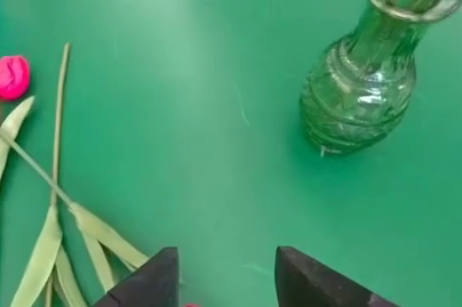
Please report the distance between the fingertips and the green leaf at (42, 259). 7.7in
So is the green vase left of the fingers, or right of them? right
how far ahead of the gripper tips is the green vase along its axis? 6.0in
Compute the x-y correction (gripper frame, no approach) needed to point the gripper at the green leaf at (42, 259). left by 4.6in; down by 3.0in
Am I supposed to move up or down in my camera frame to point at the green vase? up
